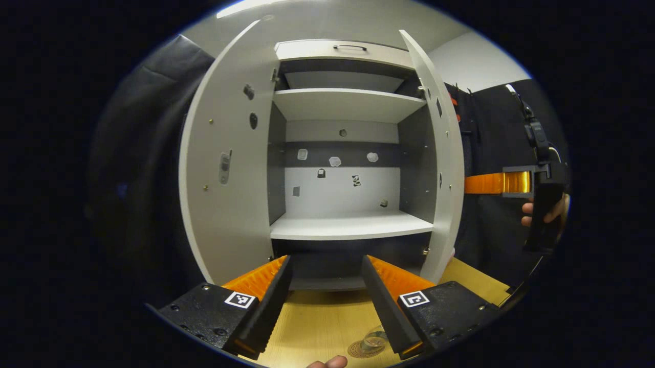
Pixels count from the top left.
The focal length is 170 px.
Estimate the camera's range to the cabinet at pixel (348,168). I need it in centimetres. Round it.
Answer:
65 cm
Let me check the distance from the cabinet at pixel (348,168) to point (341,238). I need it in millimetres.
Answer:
355 mm
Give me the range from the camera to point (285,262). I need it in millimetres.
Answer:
131 mm
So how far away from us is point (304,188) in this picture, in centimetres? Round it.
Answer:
65 cm
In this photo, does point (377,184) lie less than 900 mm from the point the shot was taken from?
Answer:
yes
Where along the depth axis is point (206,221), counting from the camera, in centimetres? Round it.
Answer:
16 cm
